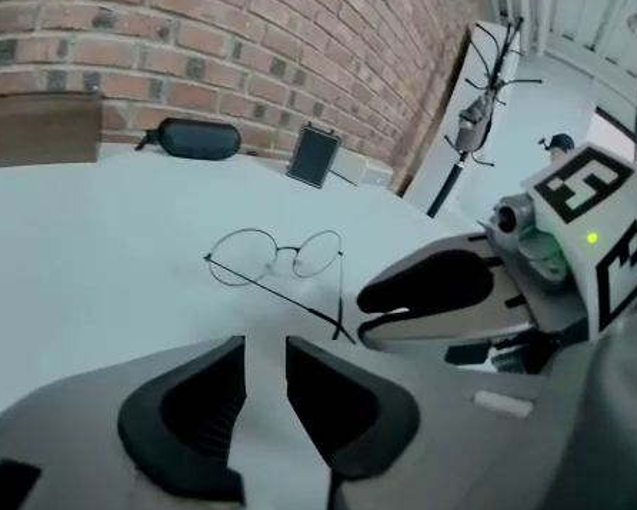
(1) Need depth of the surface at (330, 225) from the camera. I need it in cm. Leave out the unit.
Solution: 34.5
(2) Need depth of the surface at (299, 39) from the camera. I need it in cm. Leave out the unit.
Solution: 37.8
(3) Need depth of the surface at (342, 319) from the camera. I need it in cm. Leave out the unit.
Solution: 20.0
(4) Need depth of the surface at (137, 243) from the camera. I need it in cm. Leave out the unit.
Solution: 14.5
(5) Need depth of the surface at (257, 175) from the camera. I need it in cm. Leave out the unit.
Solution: 39.4
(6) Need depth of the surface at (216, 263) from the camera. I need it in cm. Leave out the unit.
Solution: 17.7
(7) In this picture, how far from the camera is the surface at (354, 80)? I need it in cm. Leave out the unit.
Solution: 58.6
